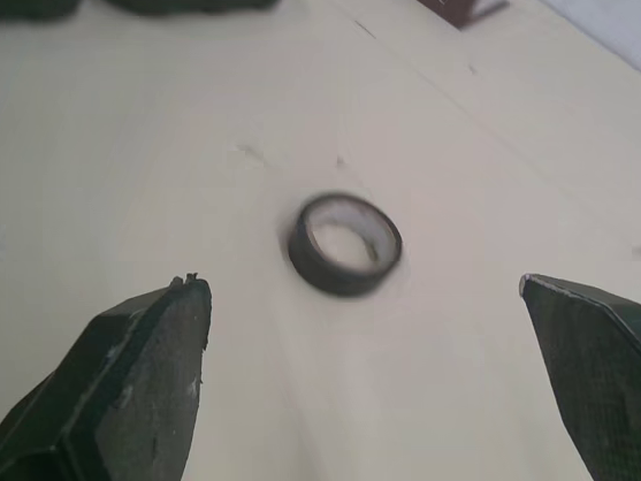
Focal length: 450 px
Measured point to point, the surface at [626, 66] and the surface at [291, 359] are 0.594 m apart.
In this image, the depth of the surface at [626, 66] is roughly 0.539 m.
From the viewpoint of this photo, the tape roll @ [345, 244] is 0.211 m away.
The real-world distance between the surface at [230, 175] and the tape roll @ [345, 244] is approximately 0.066 m.
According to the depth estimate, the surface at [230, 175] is 0.224 m from the camera.
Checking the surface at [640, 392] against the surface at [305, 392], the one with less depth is the surface at [640, 392].
